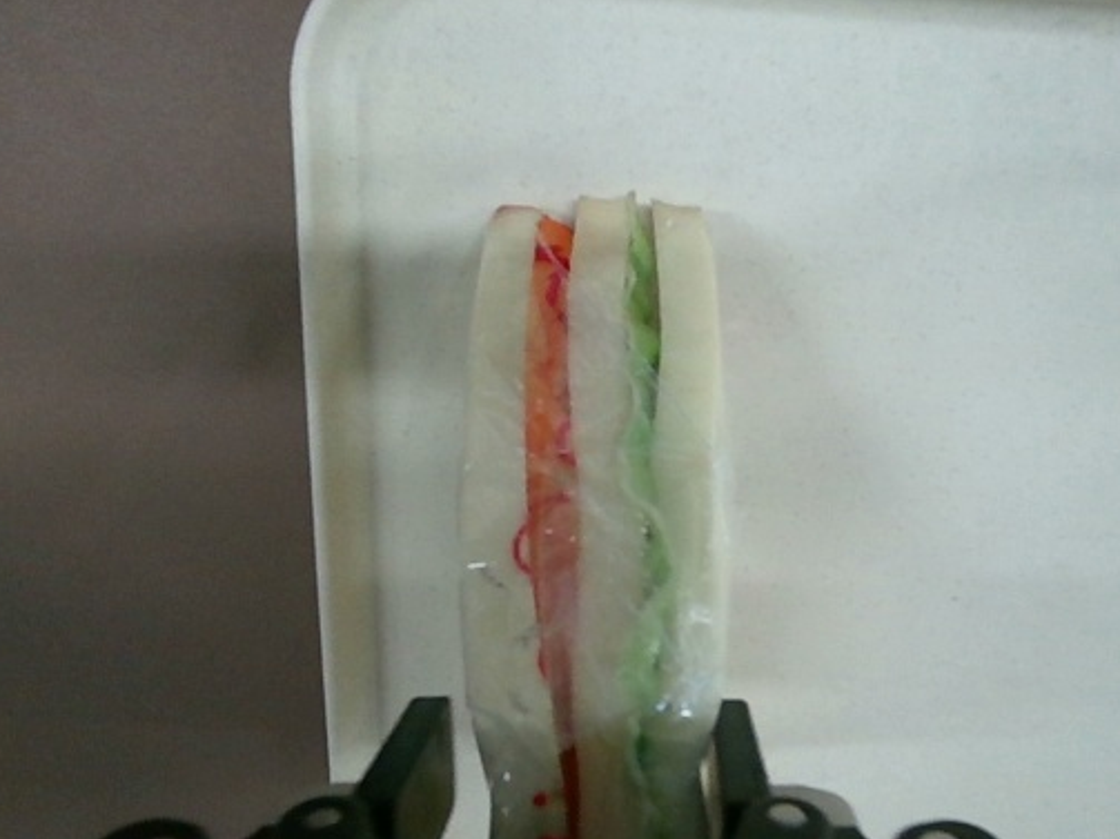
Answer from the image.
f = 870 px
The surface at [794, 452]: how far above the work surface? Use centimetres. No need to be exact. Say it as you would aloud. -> Zero centimetres
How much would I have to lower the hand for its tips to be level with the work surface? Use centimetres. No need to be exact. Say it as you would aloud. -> Seven centimetres
